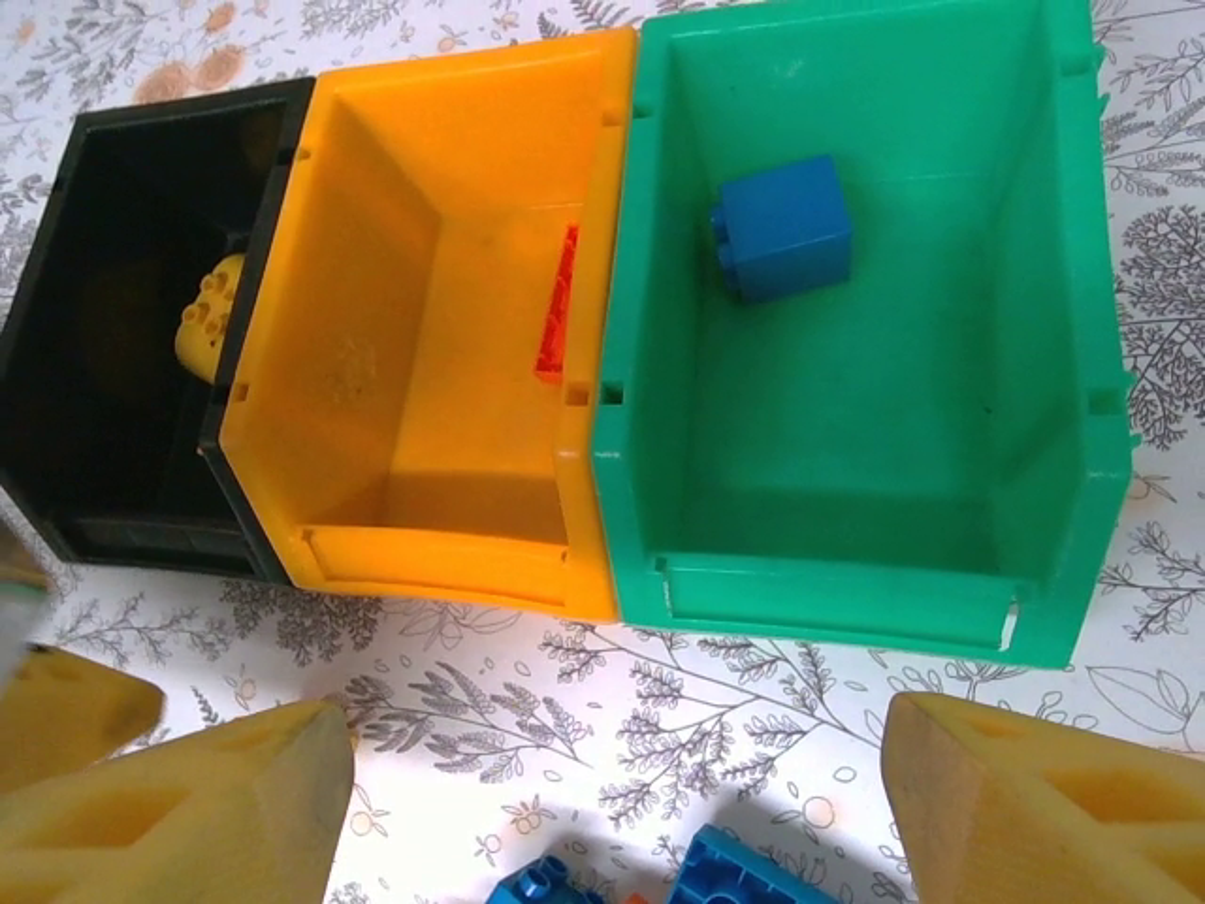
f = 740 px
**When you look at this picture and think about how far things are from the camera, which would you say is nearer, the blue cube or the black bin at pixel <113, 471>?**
the blue cube

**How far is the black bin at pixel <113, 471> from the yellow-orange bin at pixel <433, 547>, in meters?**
0.173 m

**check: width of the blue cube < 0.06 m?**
yes

